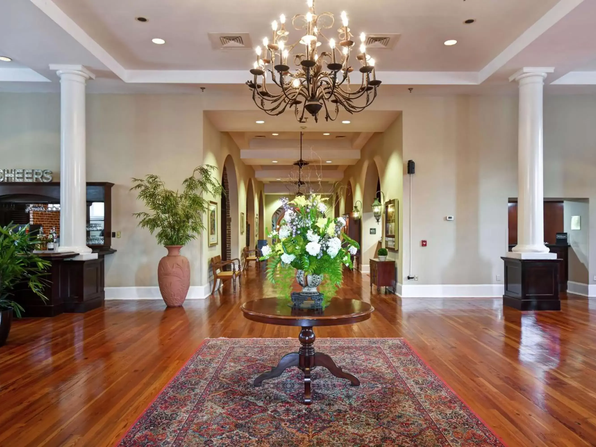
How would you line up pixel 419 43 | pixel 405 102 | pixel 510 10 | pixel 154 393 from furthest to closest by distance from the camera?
pixel 405 102 > pixel 419 43 > pixel 510 10 > pixel 154 393

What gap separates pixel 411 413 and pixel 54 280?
5.44 metres

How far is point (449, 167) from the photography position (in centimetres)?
801

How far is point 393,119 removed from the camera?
8.64 meters

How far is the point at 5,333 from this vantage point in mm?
4482

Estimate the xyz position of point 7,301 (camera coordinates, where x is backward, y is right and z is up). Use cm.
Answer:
(-466, -319, -86)

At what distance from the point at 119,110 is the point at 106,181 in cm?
131

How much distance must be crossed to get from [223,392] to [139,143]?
5.75m

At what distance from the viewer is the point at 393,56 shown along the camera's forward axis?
6.56 meters

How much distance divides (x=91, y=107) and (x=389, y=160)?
232 inches

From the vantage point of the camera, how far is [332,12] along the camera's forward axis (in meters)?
5.26

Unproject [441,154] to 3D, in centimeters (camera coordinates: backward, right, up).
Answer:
(-802, 265, 128)

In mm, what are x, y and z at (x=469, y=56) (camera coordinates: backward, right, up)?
(-6596, 2605, 2538)

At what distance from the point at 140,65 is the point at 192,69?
2.75 feet

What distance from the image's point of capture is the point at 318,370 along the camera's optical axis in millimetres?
3745

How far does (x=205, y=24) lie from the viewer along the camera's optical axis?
553 centimetres

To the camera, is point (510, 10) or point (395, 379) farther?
point (510, 10)

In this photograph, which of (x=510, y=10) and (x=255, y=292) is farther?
(x=255, y=292)

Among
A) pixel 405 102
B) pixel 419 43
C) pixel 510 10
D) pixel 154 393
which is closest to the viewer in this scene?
pixel 154 393

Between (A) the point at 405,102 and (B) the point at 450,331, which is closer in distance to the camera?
(B) the point at 450,331

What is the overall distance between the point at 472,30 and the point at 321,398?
16.7 ft

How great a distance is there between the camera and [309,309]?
3.15 metres

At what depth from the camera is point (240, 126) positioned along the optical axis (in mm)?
9109
